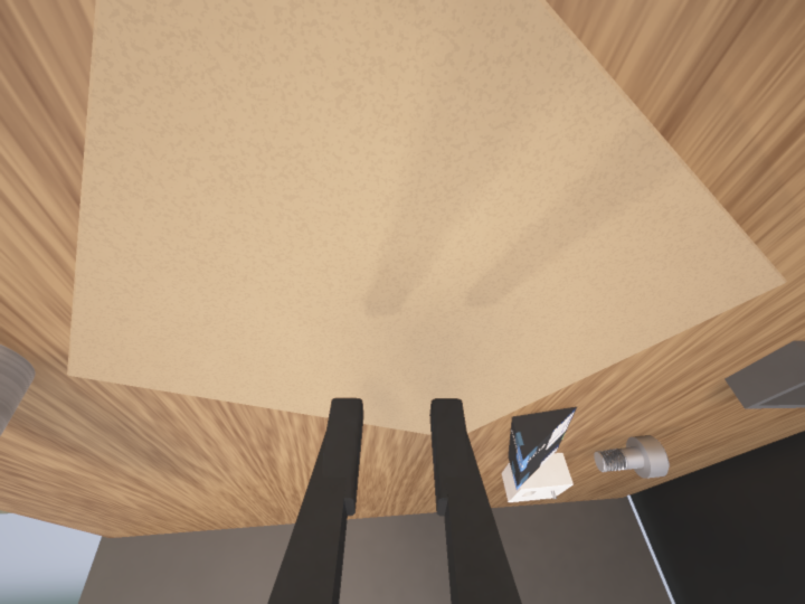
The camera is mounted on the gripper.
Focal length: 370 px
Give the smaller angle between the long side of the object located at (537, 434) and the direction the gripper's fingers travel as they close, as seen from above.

~78 deg

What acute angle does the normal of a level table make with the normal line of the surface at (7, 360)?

~90 deg

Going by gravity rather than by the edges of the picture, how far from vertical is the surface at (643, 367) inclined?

~90 deg

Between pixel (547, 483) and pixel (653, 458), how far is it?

~0.102 m

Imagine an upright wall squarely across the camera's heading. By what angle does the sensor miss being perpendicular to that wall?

~52 deg

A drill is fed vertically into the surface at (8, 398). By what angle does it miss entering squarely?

~90 deg

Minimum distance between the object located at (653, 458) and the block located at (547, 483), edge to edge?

~0.030 m

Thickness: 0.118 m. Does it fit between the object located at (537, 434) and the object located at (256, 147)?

No

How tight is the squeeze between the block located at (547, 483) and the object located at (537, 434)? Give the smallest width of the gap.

~0.008 m

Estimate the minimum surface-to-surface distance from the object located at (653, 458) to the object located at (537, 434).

~0.034 m

